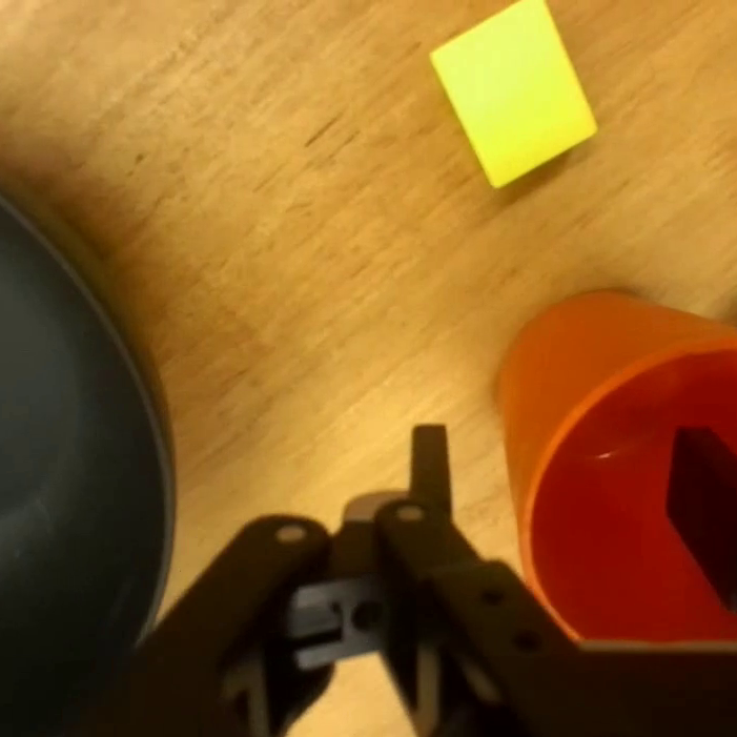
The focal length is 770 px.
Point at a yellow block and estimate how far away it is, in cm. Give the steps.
Pixel: (517, 95)
Edge pixels: (458, 119), (571, 64)
Span in pixels = √((571 - 458)² + (119 - 64)²) = 126 px
Physical span ≈ 2.8 cm
Distance from the camera = focal length × physical span / span in pixels = 770 × 2.8 / 126 = 17.1 cm
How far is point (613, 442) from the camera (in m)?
0.24
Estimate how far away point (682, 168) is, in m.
0.21
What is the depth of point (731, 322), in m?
0.23
